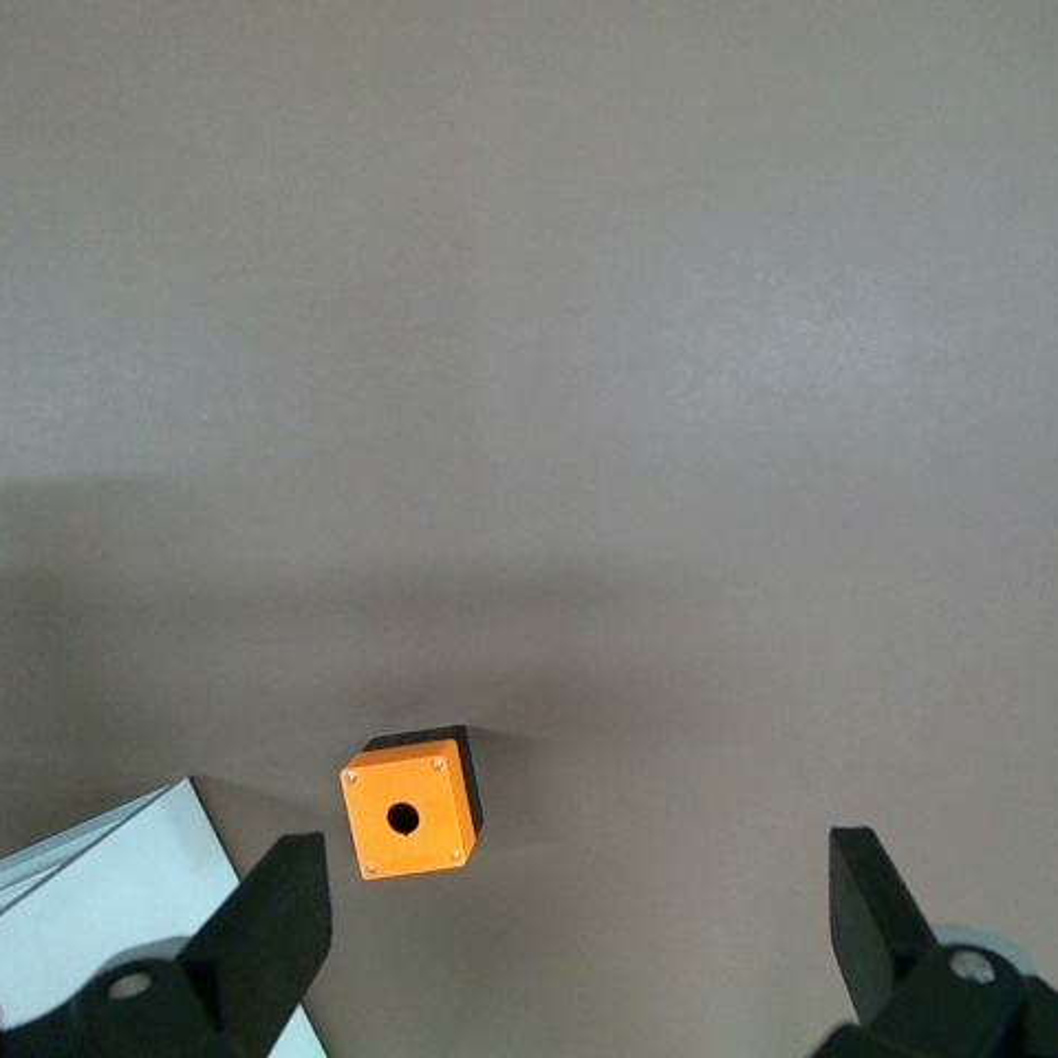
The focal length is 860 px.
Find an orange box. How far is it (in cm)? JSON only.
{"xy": [413, 787], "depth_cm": 55.9}
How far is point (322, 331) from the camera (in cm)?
58.9
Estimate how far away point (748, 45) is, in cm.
55.8
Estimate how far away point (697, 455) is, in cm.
59.0
